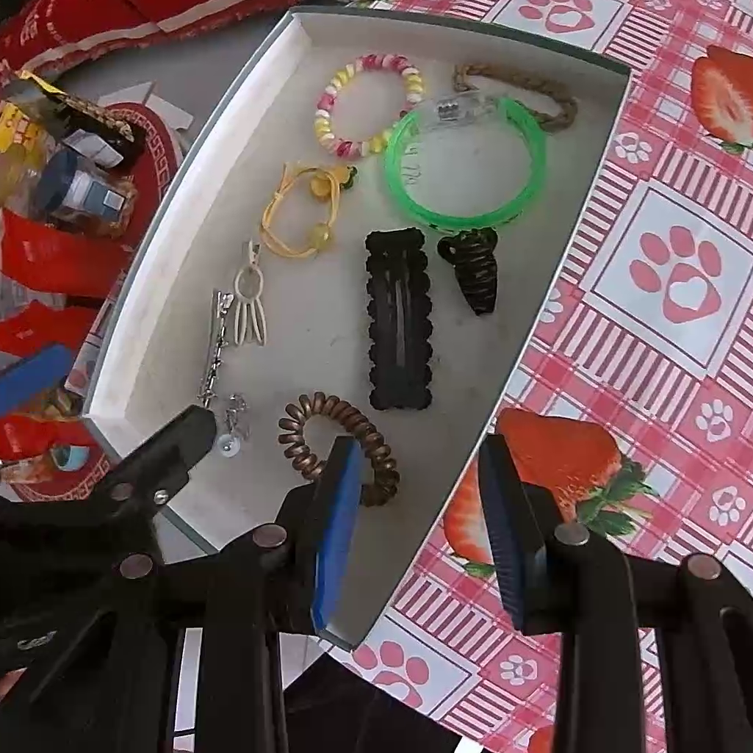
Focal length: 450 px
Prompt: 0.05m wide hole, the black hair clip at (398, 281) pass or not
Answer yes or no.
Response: yes

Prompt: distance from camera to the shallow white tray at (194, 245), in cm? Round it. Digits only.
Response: 25

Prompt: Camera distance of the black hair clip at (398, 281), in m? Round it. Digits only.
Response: 0.20

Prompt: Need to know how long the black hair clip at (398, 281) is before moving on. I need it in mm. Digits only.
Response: 80

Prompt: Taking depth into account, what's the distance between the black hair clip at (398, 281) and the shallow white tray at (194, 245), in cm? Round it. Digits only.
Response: 14

